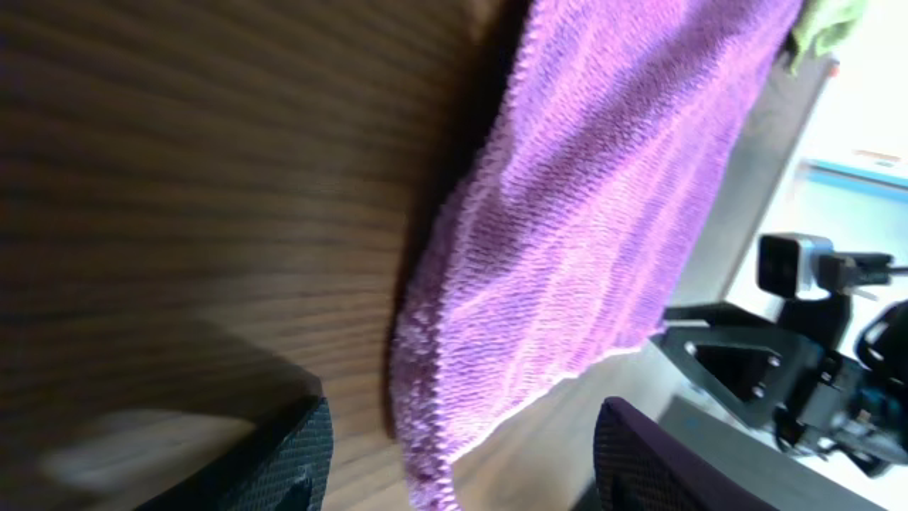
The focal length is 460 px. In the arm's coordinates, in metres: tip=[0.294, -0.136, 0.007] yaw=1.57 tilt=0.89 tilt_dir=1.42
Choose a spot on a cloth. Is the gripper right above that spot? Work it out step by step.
Cloth: pixel (569, 222)
Spot straight below the gripper: (422, 397)
Error right in the image ~ 0.059 m
Error up in the image ~ 0.019 m
Image right, in the arm's axes = (cos(yaw), sin(yaw)) = (cos(1.57), sin(1.57)) = (0.001, 1.000)
Image up, in the arm's axes = (-sin(yaw), cos(yaw)) = (-1.000, 0.001)
Move = error right * image right + error up * image up = 0.059 * (0.001, 1.000) + 0.019 * (-1.000, 0.001) = (-0.019, 0.059) m
Goal = tip + move = (0.294, -0.136) + (-0.019, 0.059) = (0.275, -0.077) m
Length of the move = sqrt((-0.019)**2 + 0.059**2) = 0.062 m
Lined up (within 0.02 m)? 0.062 >= 0.02, so no
